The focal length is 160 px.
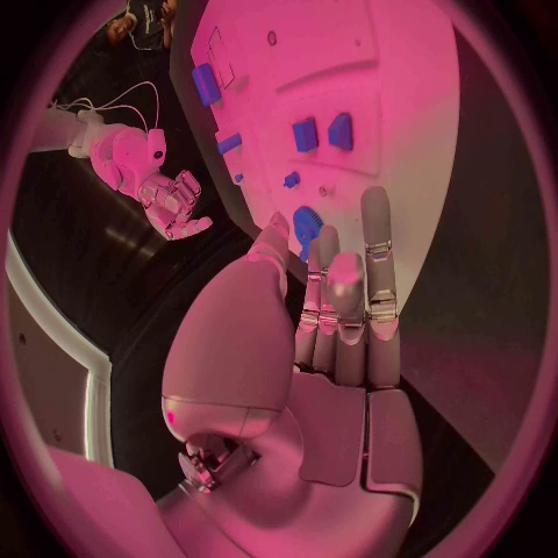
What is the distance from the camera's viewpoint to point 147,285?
1.04 meters

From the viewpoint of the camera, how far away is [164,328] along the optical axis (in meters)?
0.89

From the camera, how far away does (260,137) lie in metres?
0.19

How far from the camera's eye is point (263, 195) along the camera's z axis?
28.7cm

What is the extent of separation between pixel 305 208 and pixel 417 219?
0.443ft

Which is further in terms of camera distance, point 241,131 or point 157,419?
point 157,419

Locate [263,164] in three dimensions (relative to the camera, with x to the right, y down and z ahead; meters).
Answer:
(-0.028, -0.146, 0.223)

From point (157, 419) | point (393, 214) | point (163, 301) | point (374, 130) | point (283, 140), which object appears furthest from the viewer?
point (163, 301)

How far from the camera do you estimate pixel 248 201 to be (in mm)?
368

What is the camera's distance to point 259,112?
0.16 meters

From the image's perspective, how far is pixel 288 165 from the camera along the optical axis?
18.3 centimetres

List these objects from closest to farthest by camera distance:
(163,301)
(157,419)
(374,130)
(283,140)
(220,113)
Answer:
(374,130), (283,140), (220,113), (157,419), (163,301)

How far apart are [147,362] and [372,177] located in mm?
1307

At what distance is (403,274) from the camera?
136mm

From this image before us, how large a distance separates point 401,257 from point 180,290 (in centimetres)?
126.1

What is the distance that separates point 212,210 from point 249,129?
1107 millimetres

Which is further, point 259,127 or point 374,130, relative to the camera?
point 259,127

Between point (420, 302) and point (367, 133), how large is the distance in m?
0.15

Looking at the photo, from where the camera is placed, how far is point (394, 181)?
9.6 cm

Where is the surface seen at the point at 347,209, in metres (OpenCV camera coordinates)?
(0.070, -0.060, 0.154)

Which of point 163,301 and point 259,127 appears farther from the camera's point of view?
point 163,301

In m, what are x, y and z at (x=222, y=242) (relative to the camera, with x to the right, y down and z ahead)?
(-0.462, -0.240, 1.183)

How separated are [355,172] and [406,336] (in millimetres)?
192
